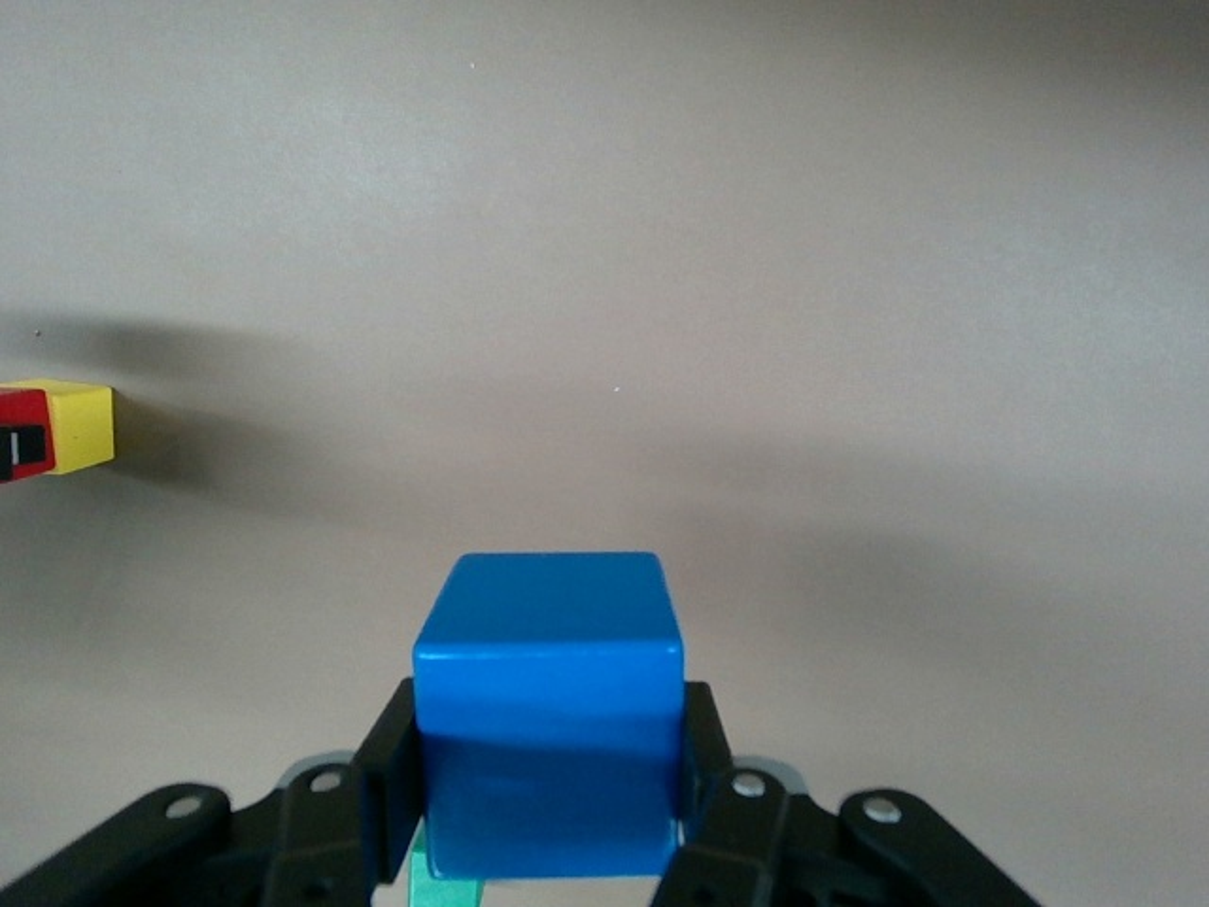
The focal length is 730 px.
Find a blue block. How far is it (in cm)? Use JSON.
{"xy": [548, 728], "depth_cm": 13.5}
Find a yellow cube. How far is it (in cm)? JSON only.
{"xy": [76, 426], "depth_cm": 45.2}
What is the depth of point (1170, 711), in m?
0.512
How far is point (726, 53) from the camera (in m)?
0.430
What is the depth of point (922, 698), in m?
0.514
